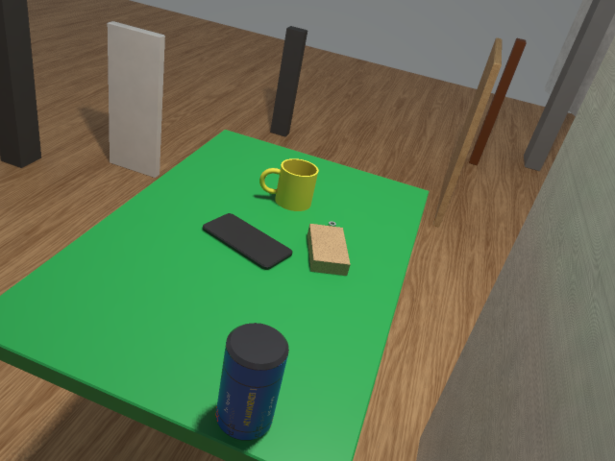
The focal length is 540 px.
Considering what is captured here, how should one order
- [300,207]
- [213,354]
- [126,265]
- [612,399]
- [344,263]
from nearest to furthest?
1. [612,399]
2. [213,354]
3. [126,265]
4. [344,263]
5. [300,207]

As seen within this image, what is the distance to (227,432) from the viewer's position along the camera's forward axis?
588 millimetres

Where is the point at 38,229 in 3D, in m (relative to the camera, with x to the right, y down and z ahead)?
(-1.063, -0.006, 2.067)

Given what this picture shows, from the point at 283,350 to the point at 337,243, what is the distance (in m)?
0.387

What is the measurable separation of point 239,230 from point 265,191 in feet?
0.461

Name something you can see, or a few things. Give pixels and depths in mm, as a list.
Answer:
- box (328, 250): 894 mm
- phone (248, 241): 901 mm
- mug (293, 185): 1000 mm
- can (251, 380): 536 mm

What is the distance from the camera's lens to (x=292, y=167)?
105.2 cm

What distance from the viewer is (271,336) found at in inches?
22.20

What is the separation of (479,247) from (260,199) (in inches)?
70.68

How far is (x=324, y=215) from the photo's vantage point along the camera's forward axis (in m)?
1.036

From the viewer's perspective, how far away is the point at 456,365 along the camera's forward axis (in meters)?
1.406

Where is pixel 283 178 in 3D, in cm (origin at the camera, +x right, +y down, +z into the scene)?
(-4.5, -9.8, 100.4)

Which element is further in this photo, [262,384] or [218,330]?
[218,330]

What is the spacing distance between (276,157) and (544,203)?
1.845ft

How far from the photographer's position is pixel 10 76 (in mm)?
2180

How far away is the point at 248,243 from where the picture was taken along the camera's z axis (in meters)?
0.896

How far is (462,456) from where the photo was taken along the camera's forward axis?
3.392 ft
